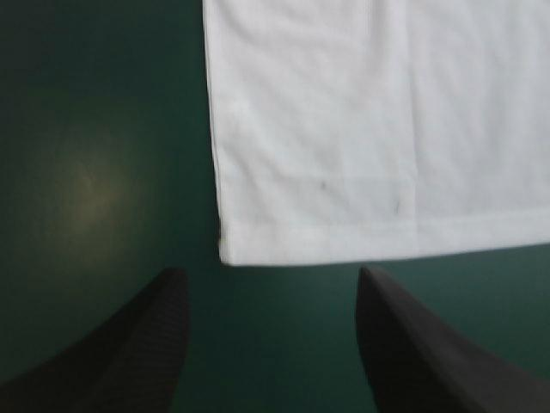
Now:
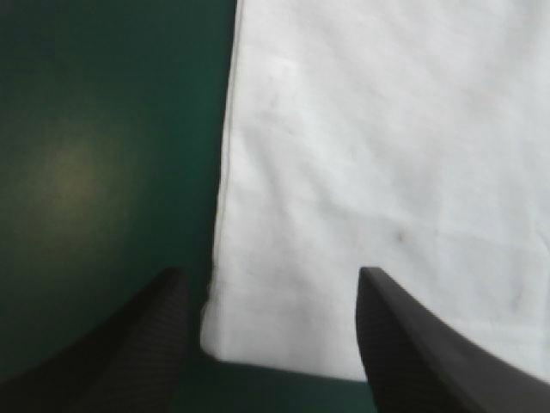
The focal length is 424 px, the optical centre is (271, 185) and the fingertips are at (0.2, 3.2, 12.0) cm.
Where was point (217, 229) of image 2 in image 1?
[218, 200]
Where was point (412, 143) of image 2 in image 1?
[320, 133]
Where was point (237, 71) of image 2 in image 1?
[213, 113]
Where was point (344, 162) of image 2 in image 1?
[284, 151]
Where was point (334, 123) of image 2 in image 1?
[274, 131]
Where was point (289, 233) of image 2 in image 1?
[259, 195]
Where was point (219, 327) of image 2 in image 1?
[229, 249]
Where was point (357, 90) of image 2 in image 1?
[284, 109]
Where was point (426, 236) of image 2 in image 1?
[337, 182]
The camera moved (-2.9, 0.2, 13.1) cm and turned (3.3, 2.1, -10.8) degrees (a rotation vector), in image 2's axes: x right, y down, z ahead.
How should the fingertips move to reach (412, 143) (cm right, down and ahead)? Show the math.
Same point in image 1: (320, 133)
Lens distortion: small
Corrected for the turn = (320, 133) rotated by (-3.3, -2.1, 10.8) degrees = (311, 166)
Disparity in x = 311 - 412 = -101 px
Pixels from centre = 311 - 271 = 40 px
Depth = (focal length * move right - pixels from centre * move ahead) / disparity = (424 * (-2.9) - 40 * 13.1) / (-101) = (-1229.6 - 524) / (-101) = -1753.6 / (-101) = 17.4 cm
Right of the camera = (x - centre x) * depth / focal length = (412 - 271) * 17.4 / 424 = 5.8 cm
Down from the camera = (y - centre y) * depth / focal length = (143 - 185) * 17.4 / 424 = -1.7 cm
From the fingertips = (right, down, depth) - fingertips = (5.8, -1.7, 17.4) - (0.2, 3.2, 12.0) = (5.6, -4.9, 5.4) cm
If I closed now, would that point be between the fingertips? no
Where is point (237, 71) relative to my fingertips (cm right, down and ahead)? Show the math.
Same point in image 1: (213, 113)
Lens distortion: small
Corrected for the turn = (213, 113) rotated by (-3.3, -2.1, 10.8) degrees = (210, 126)
Disparity in y = 126 - 71 = 55 px
Pixels from centre = 126 - 185 = -59 px
Depth = (focal length * move down - pixels from centre * move ahead) / disparity = (424 * 0.2 - (-59) * 13.1) / 55 = (84.8 - (-772.9)) / 55 = 857.7 / 55 = 15.6 cm
Right of the camera = (x - centre x) * depth / focal length = (237 - 271) * 15.6 / 424 = -1.3 cm
Down from the camera = (y - centre y) * depth / focal length = (71 - 185) * 15.6 / 424 = -4.2 cm
From the fingertips = (right, down, depth) - fingertips = (-1.3, -4.2, 15.6) - (0.2, 3.2, 12.0) = (-1.5, -7.4, 3.6) cm
If I closed now, would that point be between the fingertips? no
